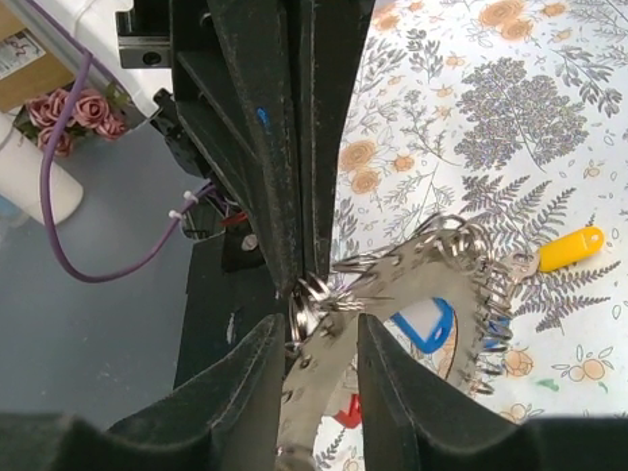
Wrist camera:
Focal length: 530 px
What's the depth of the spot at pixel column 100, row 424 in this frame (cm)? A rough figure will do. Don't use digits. Forty-seven centimetres.
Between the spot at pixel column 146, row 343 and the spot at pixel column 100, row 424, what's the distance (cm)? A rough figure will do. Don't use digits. Eight centimetres.
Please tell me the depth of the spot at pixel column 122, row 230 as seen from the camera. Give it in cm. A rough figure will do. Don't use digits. Sixty-five centimetres.
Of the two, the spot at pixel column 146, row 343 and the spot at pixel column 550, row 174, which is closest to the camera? The spot at pixel column 550, row 174.
